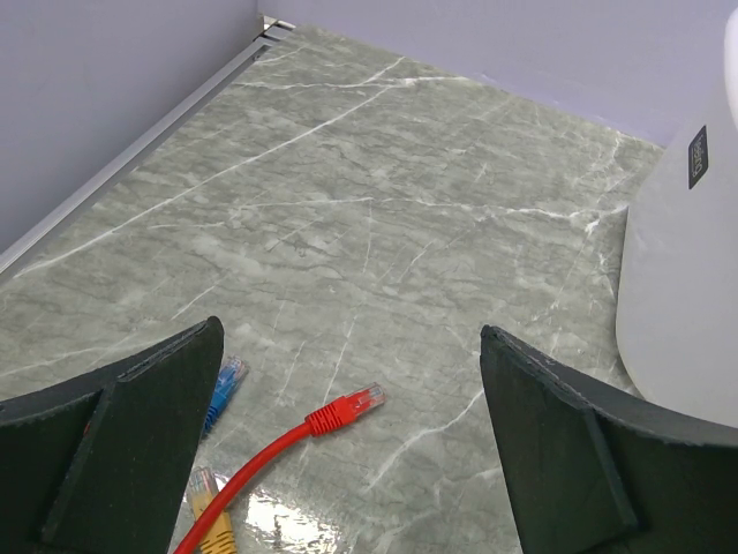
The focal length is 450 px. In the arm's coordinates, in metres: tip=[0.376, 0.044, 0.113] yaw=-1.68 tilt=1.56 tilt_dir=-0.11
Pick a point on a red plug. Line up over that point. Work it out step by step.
Red plug: at (341, 412)
Where the gripper would land: (325, 429)
Error right in the picture ≈ 0.008 m
Error up in the picture ≈ 0.009 m
Picture right, in the arm's axes = (cos(yaw), sin(yaw)) = (cos(-1.68), sin(-1.68)) = (-0.109, -0.994)
Picture up, in the arm's axes = (-sin(yaw), cos(yaw)) = (0.994, -0.109)
Move = error right × picture right + error up × picture up = 0.008 × (-0.109, -0.994) + 0.009 × (0.994, -0.109) = (0.008, -0.009) m
New position = tip + move = (0.376, 0.044) + (0.008, -0.009) = (0.384, 0.035) m
Length of the move = √(0.008² + (-0.009)²) = 0.012 m
Lined up before the move (within 0.02 m)? 0.012 < 0.02, so yes
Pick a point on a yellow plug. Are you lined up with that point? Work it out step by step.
Yellow plug: at (201, 496)
Where the gripper would land: (325, 429)
Error right in the picture ≈ -0.052 m
Error up in the picture ≈ -0.031 m
Picture right, in the arm's axes = (cos(yaw), sin(yaw)) = (cos(-1.68), sin(-1.68)) = (-0.109, -0.994)
Picture up, in the arm's axes = (-sin(yaw), cos(yaw)) = (0.994, -0.109)
Move = error right × picture right + error up × picture up = -0.052 × (-0.109, -0.994) + (-0.031) × (0.994, -0.109) = (-0.025, 0.055) m
New position = tip + move = (0.376, 0.044) + (-0.025, 0.055) = (0.351, 0.099) m
Length of the move = √((-0.025)² + 0.055²) = 0.060 m
Lined up (within 0.02 m)? 0.060 ≥ 0.02, so no
